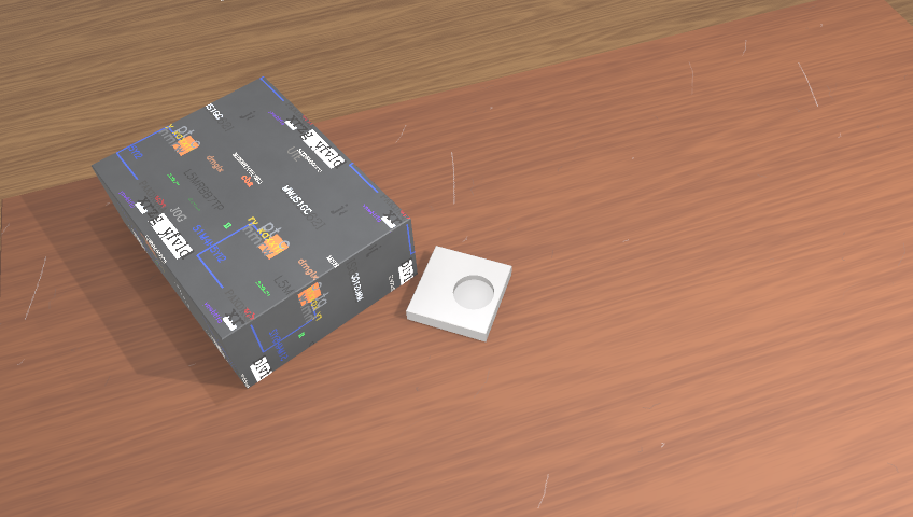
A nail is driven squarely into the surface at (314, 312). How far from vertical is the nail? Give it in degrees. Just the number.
90
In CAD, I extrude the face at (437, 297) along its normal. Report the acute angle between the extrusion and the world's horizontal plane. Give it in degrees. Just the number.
90
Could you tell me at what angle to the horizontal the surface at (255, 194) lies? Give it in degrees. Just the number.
0
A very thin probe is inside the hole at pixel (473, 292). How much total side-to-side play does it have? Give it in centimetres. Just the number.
3.5
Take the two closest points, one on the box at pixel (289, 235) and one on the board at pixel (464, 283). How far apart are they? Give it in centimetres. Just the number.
0.8
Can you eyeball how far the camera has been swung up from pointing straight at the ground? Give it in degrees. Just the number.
36
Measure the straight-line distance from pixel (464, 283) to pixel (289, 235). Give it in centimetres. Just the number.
15.7
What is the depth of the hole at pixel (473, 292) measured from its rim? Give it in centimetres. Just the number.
0.7
